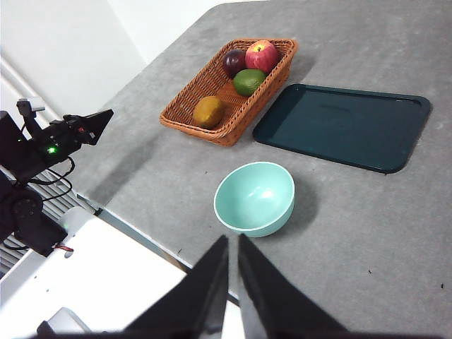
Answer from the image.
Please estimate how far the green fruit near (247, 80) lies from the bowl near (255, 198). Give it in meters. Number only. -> 0.260
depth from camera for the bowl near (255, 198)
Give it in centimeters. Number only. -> 50.5
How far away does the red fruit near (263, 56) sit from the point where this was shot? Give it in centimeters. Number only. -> 64.7
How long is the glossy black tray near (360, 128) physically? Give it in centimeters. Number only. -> 26.5
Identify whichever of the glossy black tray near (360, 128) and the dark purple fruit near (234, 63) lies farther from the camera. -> dark purple fruit
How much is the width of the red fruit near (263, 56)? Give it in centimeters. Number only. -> 6.9
